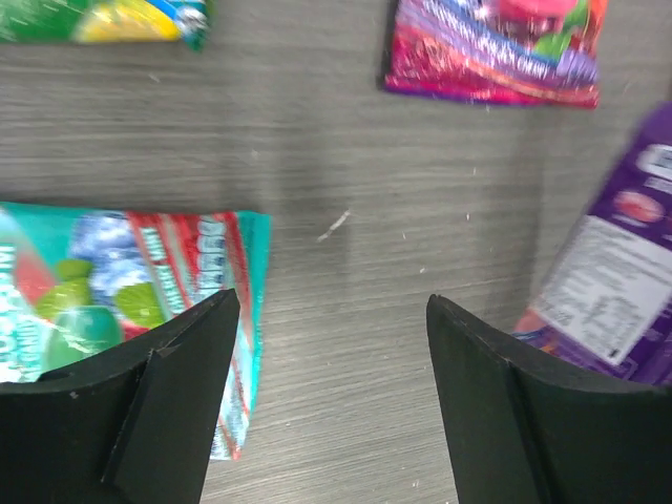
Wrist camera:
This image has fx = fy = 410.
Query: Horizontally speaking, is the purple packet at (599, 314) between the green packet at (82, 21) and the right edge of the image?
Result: yes
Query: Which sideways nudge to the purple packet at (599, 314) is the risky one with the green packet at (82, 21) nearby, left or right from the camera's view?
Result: left
